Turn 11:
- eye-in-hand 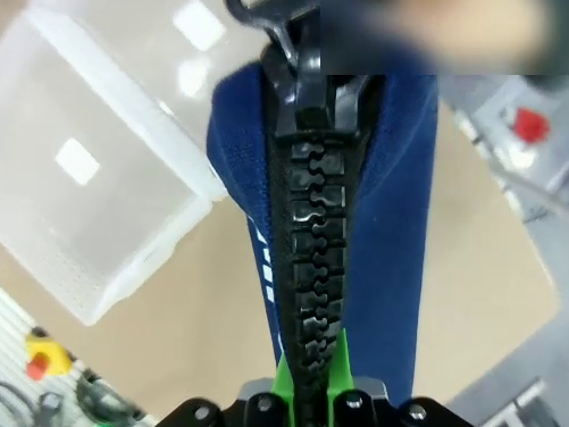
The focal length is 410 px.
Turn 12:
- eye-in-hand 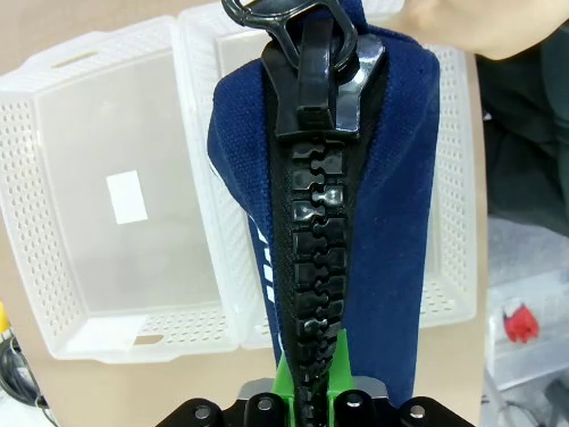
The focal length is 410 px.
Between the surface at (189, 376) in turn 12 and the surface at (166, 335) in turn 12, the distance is 0.100 m.
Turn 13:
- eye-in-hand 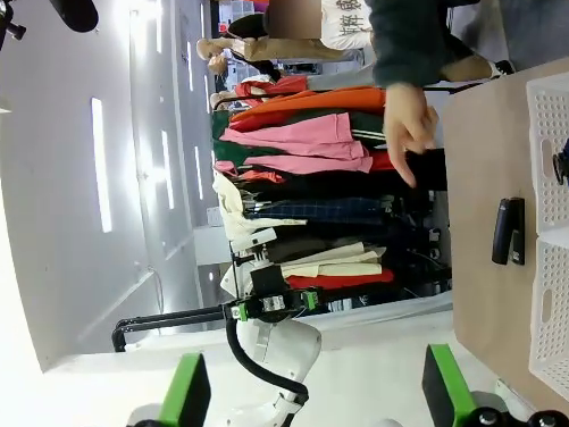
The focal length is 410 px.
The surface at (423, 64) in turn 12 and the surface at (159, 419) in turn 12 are 0.520 m apart.
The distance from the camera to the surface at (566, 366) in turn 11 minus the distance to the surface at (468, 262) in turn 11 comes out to 1.218 m.
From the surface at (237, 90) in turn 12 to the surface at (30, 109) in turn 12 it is 0.384 m.
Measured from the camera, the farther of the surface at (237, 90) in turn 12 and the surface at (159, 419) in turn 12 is the surface at (159, 419) in turn 12.
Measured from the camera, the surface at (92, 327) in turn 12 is 0.415 m away.
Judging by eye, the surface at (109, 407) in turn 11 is 0.689 m from the camera.
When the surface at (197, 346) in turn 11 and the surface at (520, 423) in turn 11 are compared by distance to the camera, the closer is the surface at (197, 346) in turn 11.
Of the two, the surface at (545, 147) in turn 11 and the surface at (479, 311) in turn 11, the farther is the surface at (545, 147) in turn 11.
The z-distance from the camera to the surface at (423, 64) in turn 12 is 0.103 m.
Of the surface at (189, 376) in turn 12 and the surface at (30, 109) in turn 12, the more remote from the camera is the surface at (189, 376) in turn 12.
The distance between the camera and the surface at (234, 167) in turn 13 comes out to 1.945 m.
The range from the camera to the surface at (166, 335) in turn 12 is 0.381 m.
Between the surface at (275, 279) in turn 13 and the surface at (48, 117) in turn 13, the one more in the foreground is the surface at (275, 279) in turn 13.
